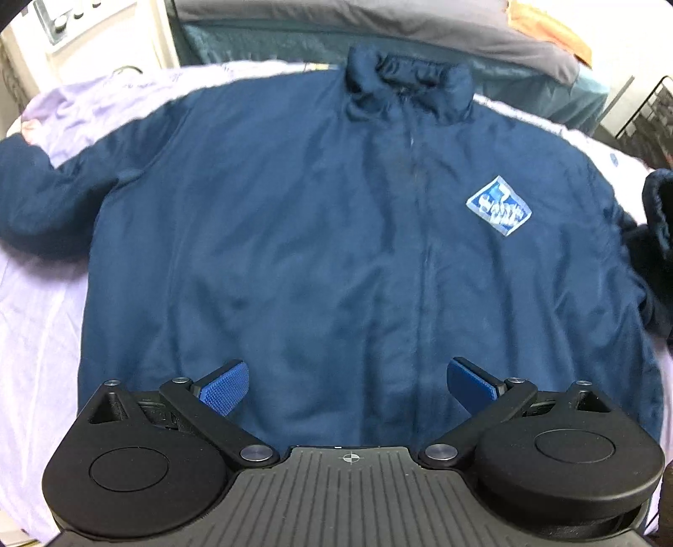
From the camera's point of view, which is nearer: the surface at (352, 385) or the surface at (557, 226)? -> the surface at (352, 385)
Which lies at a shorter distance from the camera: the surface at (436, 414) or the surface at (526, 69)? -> the surface at (436, 414)
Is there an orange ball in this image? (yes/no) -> No
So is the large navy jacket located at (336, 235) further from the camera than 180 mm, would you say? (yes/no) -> Yes
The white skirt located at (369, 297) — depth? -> I can't tell, because I don't see any white skirt.
